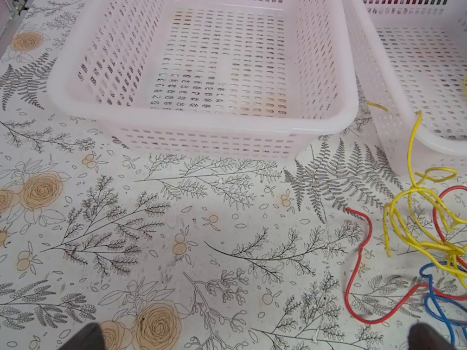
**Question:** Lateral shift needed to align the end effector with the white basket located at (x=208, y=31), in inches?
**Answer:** The lateral move that lines the hand up with the white basket located at (x=208, y=31) is 2.8 inches left.

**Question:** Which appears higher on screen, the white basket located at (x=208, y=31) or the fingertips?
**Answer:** In the image, the white basket located at (x=208, y=31) appears higher than the fingertips.

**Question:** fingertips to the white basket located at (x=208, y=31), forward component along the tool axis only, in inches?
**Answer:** The fingertips would come level with the white basket located at (x=208, y=31) after a forward move of 17.3 inches.

